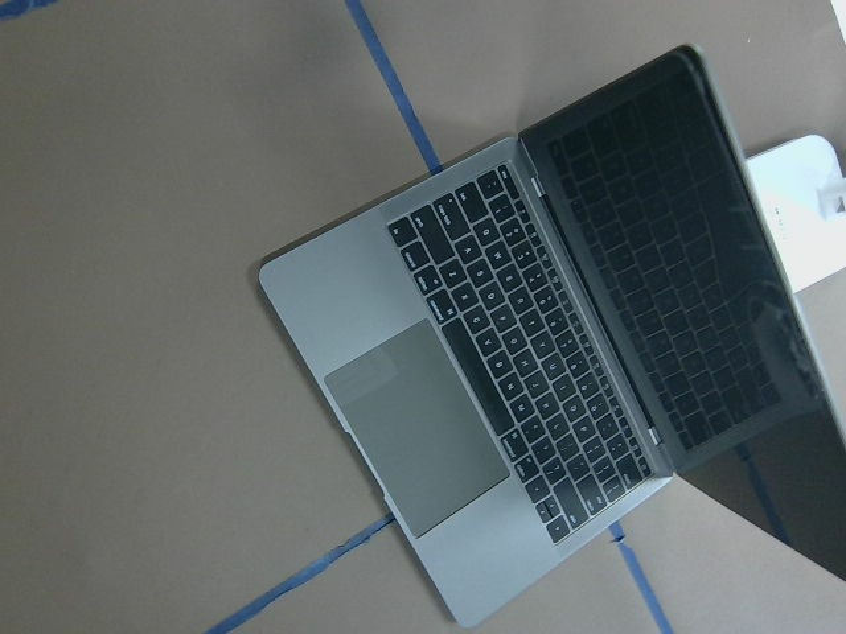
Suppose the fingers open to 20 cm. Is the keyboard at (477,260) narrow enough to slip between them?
Yes.
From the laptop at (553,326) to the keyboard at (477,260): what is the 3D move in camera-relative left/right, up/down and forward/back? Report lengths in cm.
Left 5.9 cm; up 4.8 cm; back 1.9 cm.
